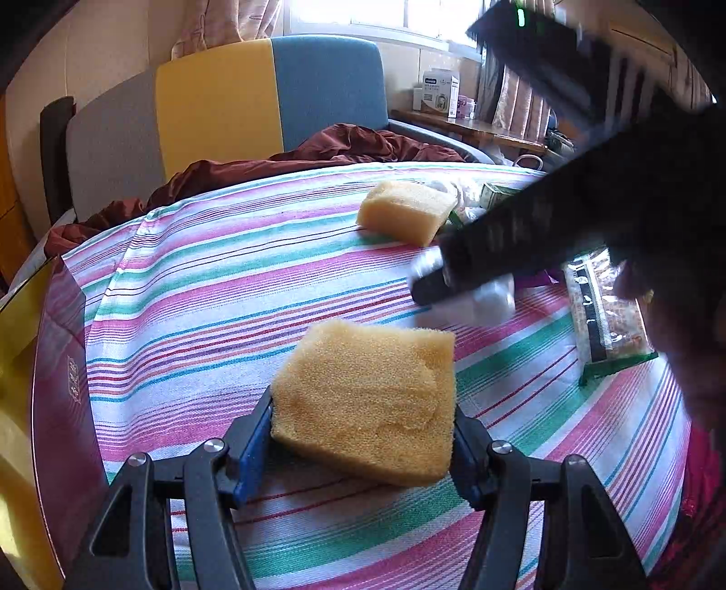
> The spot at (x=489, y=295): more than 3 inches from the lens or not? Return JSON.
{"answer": true}
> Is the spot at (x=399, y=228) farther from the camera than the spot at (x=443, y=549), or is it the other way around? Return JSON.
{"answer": "spot at (x=399, y=228)"}
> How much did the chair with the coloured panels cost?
The photo can't tell us what the chair cost.
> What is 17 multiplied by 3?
17 multiplied by 3 is 51.
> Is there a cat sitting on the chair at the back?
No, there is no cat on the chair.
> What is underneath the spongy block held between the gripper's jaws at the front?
The striped cloth is underneath it.
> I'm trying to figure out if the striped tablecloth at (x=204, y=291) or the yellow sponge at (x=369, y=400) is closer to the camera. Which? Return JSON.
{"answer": "yellow sponge"}
